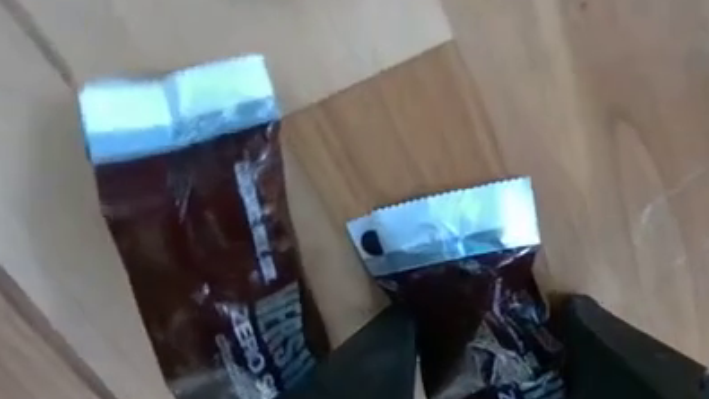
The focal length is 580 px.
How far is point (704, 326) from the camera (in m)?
0.11
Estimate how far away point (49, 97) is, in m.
0.09
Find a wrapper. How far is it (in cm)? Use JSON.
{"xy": [183, 150], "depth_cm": 8.6}
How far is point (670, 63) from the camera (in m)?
0.09
